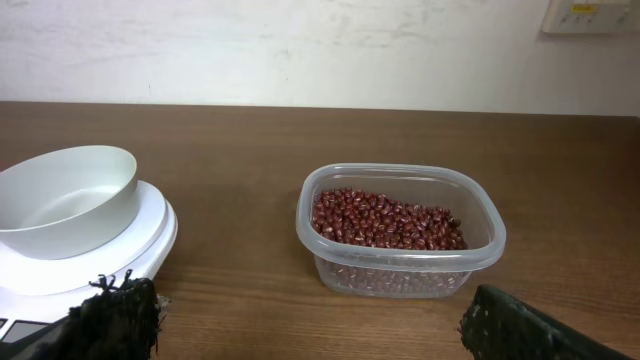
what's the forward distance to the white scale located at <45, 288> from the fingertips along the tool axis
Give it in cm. about 11.8 cm
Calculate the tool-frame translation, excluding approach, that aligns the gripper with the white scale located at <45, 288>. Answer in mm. 211 mm left, then 109 mm down
